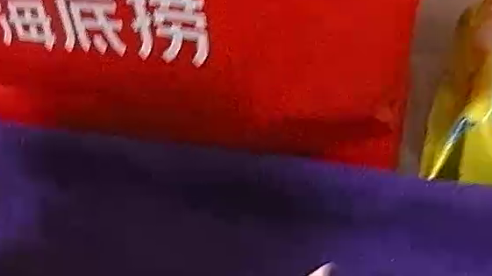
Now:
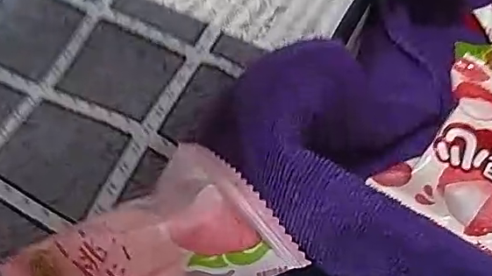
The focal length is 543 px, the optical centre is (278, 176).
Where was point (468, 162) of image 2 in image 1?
out of view
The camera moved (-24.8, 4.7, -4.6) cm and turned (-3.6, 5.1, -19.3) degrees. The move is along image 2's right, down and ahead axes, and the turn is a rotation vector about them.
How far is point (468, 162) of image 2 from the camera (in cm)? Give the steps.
Match in image 1: out of view, so can't triangulate
Depth ≈ 16.7 cm
